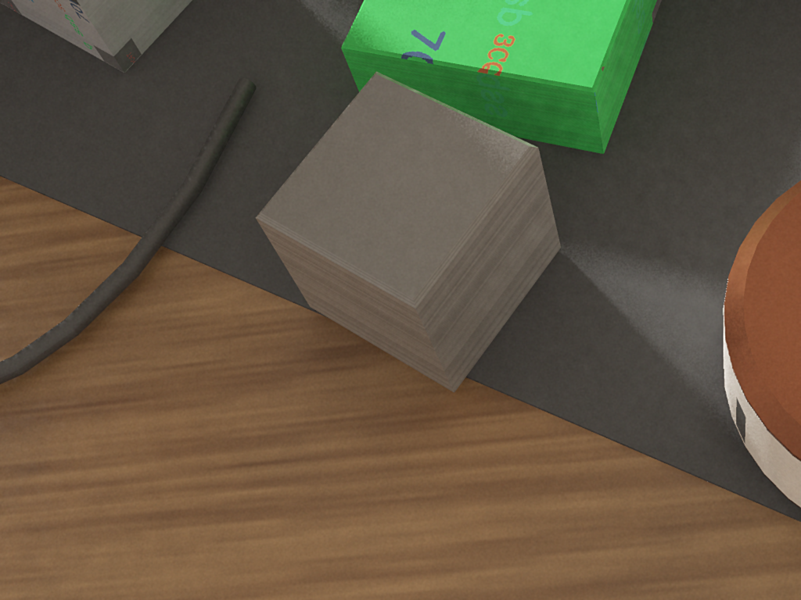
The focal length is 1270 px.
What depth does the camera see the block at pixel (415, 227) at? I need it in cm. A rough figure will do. 28 cm.
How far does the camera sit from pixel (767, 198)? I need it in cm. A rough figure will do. It's roughly 32 cm from the lens.
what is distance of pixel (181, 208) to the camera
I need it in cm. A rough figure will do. Somewhere near 35 cm.
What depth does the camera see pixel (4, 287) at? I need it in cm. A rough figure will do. It's roughly 36 cm from the lens.
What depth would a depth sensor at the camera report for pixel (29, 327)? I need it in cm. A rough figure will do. Pixel (29, 327) sits about 35 cm away.
